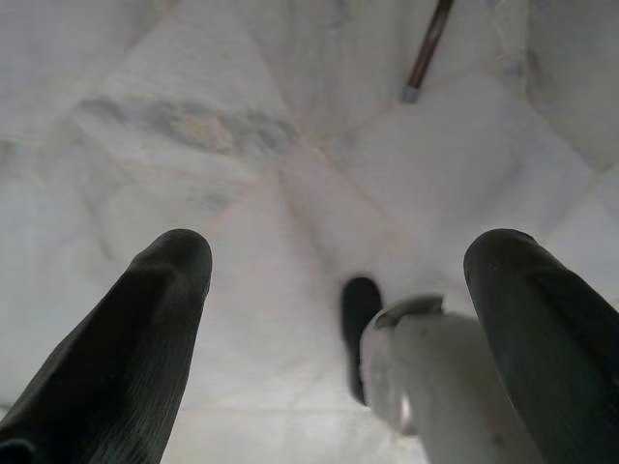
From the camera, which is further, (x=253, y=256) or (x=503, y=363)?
(x=253, y=256)

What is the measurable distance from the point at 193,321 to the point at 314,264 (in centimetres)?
53.5

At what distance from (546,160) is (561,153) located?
0.025 metres

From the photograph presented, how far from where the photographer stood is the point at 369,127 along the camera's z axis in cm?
61.6

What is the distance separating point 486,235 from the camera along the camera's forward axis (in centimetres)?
9.8

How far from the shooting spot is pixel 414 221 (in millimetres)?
611

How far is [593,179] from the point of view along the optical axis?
0.598m

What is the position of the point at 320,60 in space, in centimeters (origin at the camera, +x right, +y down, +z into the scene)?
(1.3, -27.3, 62.3)

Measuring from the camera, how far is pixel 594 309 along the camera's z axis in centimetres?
6.6

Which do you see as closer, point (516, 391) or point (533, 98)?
point (516, 391)

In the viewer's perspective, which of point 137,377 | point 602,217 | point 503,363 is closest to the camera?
point 137,377

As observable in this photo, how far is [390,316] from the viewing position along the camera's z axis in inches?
13.38

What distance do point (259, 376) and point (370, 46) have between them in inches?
21.85

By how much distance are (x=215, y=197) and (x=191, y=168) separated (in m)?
0.063

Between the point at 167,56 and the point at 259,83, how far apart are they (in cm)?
16.5

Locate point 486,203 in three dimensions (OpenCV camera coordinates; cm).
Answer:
(27.1, -4.2, 60.6)

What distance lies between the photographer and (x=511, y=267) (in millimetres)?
83

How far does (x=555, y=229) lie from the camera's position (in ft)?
1.974

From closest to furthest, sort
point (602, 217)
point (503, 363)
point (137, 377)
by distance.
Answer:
point (137, 377), point (503, 363), point (602, 217)

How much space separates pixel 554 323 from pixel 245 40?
67.2 cm

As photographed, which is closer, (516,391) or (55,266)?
(516,391)

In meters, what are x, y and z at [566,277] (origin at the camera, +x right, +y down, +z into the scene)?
(0.049, 0.009, 0.074)

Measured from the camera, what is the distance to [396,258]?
612 millimetres
